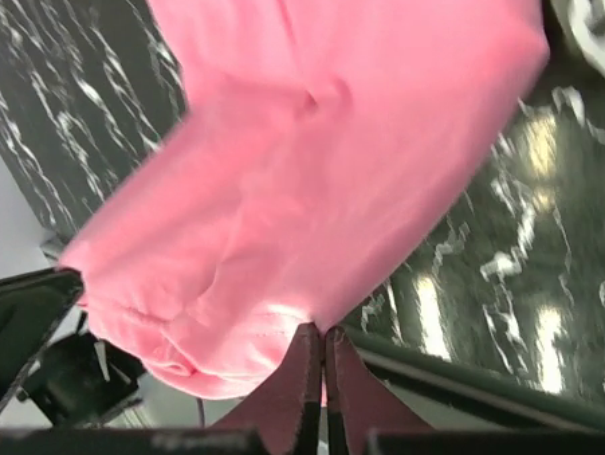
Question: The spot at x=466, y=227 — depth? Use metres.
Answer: 0.26

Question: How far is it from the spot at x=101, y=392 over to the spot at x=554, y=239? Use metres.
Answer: 0.45

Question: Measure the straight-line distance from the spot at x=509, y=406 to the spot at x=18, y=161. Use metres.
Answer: 0.62

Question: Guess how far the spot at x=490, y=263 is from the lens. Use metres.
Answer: 0.26

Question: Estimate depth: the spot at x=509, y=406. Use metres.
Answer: 0.30

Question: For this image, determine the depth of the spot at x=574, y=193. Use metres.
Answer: 0.21

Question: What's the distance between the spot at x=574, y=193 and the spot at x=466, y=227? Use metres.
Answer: 0.06

